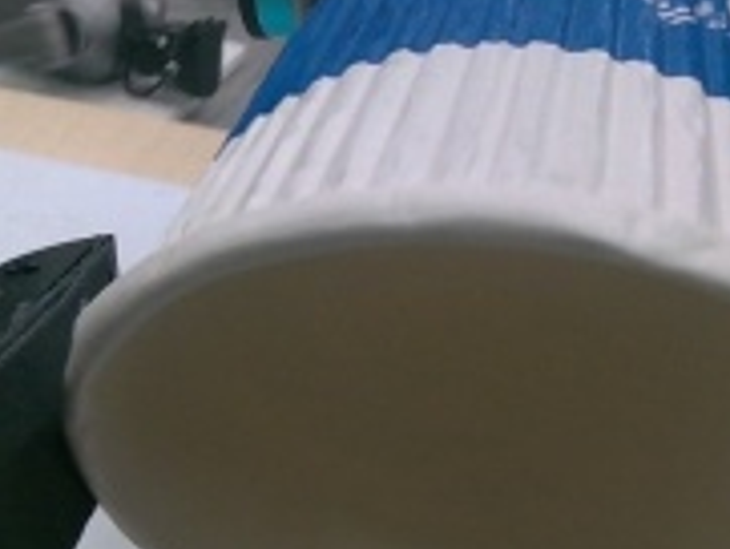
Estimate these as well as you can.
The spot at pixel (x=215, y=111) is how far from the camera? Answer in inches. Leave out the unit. 76.5
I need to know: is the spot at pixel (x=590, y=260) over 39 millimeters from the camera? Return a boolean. True
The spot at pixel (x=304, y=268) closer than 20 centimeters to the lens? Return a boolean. True
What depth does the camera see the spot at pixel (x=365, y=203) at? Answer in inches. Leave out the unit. 2.4
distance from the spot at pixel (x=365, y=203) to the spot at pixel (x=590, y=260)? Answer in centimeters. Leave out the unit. 1.6
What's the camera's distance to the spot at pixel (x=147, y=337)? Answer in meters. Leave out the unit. 0.073
